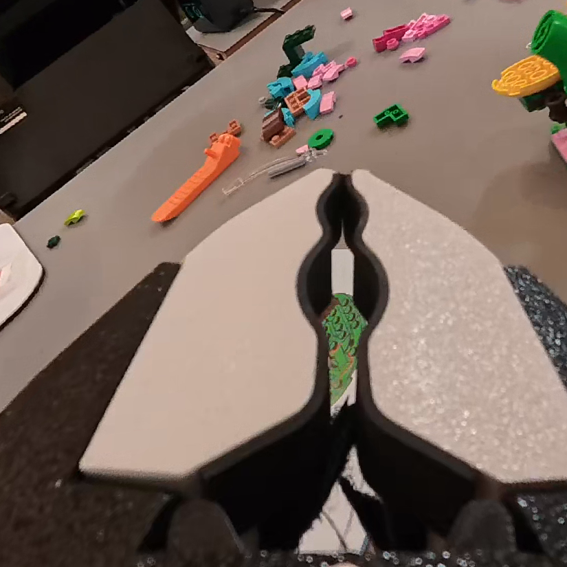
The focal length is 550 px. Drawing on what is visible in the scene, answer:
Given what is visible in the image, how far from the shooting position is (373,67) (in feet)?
1.095

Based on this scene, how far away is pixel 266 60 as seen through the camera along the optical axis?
0.439m

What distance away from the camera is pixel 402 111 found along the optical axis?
276 mm

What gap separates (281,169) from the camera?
1.006ft

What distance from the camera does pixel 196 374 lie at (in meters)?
0.079

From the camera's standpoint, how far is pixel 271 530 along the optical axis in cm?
17.2

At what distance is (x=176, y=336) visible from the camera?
0.279ft

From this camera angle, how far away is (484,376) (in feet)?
0.248

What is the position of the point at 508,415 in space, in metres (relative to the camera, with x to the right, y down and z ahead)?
(0.029, 0.016, 0.071)

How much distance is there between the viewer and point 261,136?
13.87 inches
